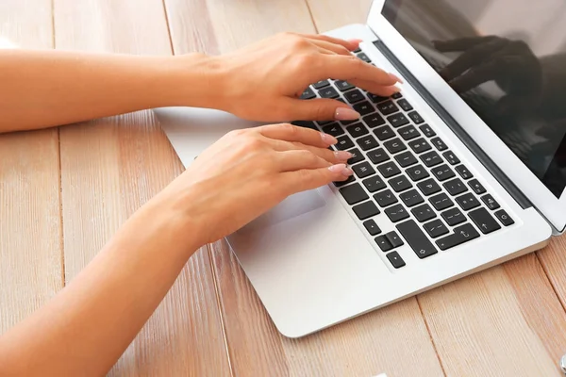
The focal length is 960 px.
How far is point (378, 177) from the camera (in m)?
0.885
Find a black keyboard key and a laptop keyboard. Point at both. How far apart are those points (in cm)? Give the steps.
Black keyboard key: at (457, 237), depth ≈ 84.0 cm
Laptop keyboard: at (405, 176), depth ≈ 88.2 cm
Gap across the image ≈ 6.7 cm
Depth gap = 88.2 - 84.0 = 4.2 cm
Straight-line distance = √(gap across the image² + depth gap²) = √(6.7² + 4.2²) = 7.9 cm
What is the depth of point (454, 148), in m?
0.904
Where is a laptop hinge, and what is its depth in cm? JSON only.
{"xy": [457, 129], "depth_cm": 92.1}
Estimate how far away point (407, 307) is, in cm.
81.8
